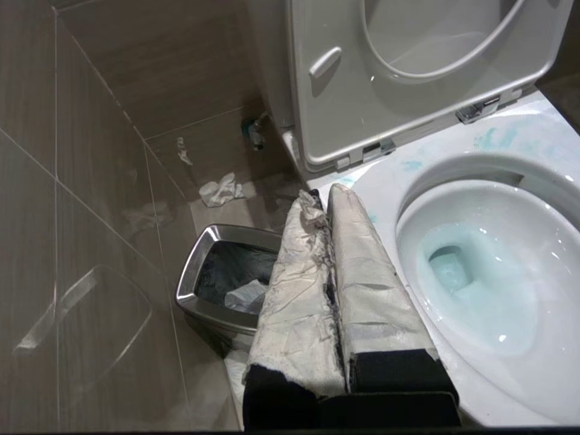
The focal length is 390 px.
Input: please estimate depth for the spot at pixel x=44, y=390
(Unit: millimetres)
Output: ~311 millimetres
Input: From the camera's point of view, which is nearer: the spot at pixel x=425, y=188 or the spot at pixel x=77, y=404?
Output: The spot at pixel x=77, y=404
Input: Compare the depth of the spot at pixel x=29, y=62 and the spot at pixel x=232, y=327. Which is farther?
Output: The spot at pixel x=232, y=327
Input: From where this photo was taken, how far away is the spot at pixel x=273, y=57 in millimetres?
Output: ~521 millimetres
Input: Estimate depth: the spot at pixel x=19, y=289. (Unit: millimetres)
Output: ~322 millimetres
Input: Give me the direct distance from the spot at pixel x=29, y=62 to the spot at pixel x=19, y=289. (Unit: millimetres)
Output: ~314 millimetres
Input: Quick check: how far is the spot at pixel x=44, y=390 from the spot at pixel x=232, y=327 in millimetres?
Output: ~345 millimetres
